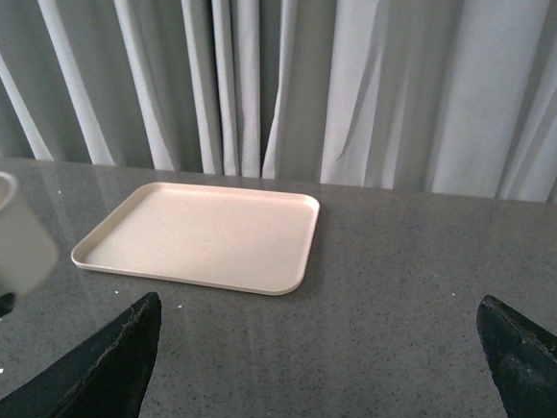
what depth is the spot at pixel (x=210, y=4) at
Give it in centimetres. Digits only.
57.7
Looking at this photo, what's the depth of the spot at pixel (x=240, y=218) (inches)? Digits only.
23.2
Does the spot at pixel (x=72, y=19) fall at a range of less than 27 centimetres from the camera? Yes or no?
No.
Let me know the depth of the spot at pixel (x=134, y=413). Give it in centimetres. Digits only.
8.5
